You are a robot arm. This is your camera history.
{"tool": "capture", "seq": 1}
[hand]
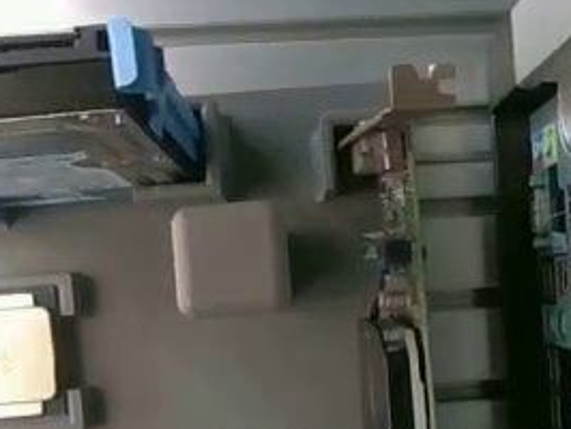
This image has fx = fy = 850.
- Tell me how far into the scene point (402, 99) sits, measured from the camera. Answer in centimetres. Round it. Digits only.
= 24
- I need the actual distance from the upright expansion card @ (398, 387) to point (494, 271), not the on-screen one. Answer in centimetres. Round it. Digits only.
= 10
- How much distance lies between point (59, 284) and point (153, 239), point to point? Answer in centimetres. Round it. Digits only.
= 4
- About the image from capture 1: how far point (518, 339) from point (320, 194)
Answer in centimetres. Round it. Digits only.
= 10
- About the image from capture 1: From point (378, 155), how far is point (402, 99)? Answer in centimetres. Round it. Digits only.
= 5
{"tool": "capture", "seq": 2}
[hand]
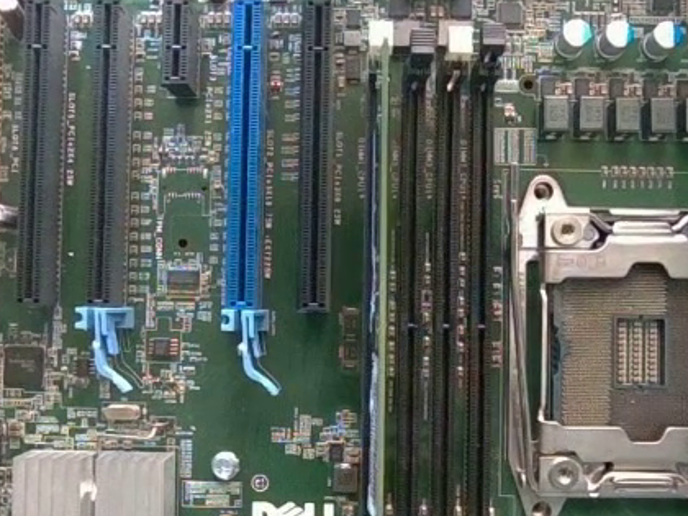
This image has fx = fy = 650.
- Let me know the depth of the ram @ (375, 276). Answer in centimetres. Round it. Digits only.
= 18
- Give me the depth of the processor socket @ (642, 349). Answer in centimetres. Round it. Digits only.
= 19
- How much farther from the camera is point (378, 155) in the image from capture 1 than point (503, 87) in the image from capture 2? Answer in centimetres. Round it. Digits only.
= 9
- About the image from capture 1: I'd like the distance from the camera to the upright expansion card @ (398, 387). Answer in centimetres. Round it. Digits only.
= 28
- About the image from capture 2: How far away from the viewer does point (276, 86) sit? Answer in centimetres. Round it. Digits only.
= 20
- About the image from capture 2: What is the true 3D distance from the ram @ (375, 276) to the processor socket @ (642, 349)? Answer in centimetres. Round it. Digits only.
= 8
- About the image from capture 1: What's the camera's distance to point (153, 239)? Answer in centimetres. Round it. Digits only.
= 36
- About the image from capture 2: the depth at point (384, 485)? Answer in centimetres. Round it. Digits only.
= 18
